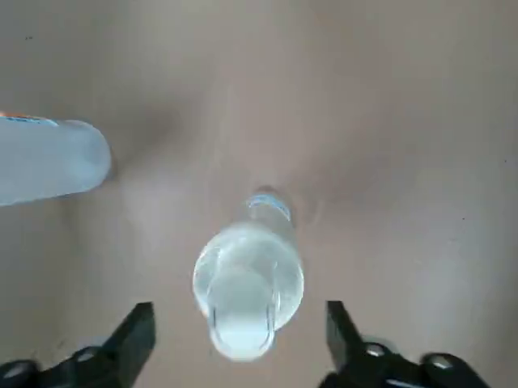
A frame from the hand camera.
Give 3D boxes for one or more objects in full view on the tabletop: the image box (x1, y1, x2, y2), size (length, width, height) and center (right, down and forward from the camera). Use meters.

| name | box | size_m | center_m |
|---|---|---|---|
| white plastic bottle | [193, 193, 304, 361] | [0.069, 0.052, 0.242] | [-0.001, 0.042, 0.270] |

